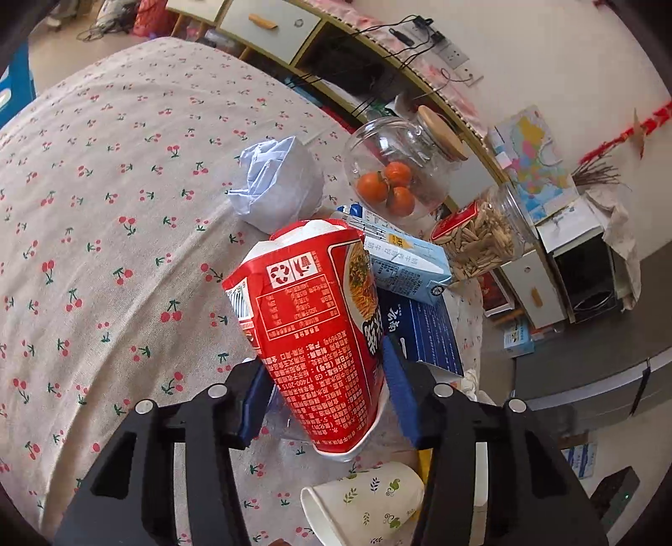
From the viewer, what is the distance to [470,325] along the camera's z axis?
0.355 meters

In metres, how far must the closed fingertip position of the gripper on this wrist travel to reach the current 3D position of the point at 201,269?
0.108

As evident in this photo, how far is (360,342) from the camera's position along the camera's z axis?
98mm

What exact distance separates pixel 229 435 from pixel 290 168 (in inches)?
6.09

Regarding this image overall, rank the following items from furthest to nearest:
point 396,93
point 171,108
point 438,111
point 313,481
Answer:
point 396,93 > point 438,111 > point 171,108 > point 313,481

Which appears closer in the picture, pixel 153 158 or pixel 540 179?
pixel 153 158

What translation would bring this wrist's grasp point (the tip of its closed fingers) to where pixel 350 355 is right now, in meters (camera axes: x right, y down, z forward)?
(0.008, -0.006, -0.037)

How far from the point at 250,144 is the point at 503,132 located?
0.948 m

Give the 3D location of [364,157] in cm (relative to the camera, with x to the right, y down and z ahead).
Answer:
(3.9, -13.8, 27.4)

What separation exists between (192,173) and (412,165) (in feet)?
0.741

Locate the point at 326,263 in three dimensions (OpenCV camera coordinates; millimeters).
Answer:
(-2, -5, 92)

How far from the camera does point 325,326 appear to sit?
0.293 feet

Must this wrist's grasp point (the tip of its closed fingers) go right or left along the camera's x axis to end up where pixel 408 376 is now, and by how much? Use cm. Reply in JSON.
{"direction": "right", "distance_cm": 2.8}

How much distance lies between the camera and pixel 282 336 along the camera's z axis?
8.7 centimetres

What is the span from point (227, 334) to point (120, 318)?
3.07 inches

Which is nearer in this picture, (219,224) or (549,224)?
(219,224)

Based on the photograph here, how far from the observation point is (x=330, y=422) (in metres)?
0.090

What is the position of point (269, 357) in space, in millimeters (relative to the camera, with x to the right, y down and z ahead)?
(-22, 28, 88)

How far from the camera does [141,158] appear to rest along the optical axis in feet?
0.541

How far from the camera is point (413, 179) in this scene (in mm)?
272

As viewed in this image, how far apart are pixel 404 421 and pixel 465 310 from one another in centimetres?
33.7

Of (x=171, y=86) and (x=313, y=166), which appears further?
(x=171, y=86)

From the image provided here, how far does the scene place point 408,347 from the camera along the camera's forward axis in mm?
178

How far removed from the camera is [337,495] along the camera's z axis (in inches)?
5.06

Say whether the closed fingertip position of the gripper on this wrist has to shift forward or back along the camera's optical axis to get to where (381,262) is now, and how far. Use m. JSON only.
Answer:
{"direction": "forward", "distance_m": 0.059}

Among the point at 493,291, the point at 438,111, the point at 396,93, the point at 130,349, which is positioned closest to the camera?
the point at 130,349

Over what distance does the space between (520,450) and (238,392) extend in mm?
90
